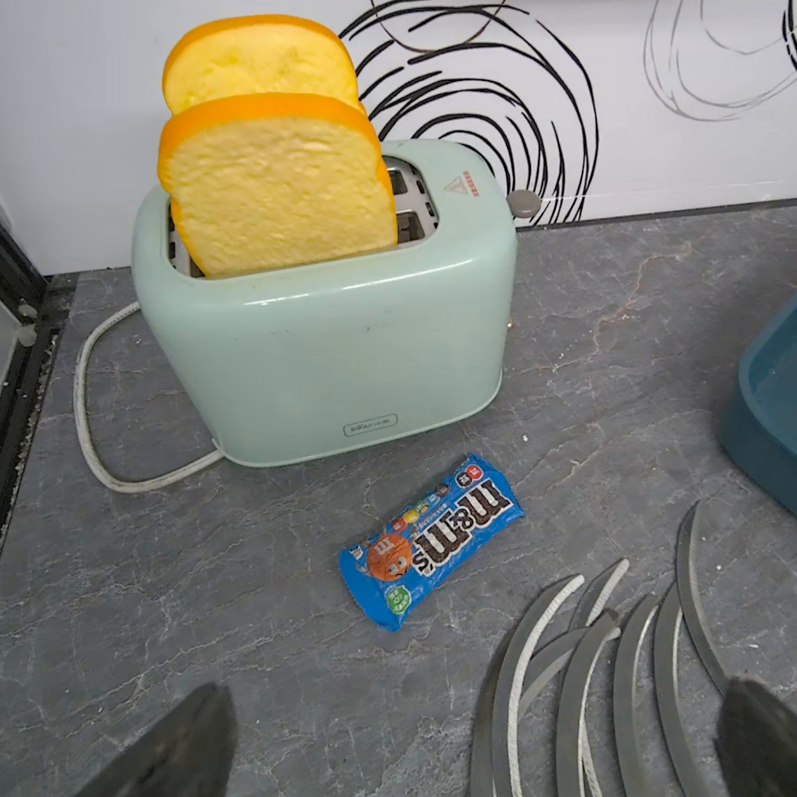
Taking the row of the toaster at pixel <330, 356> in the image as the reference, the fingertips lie below it.
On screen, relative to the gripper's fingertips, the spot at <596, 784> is lower.
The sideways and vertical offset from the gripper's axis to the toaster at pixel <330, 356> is 9 cm to the left and 3 cm down.
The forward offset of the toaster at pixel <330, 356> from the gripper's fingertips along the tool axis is 23 cm.
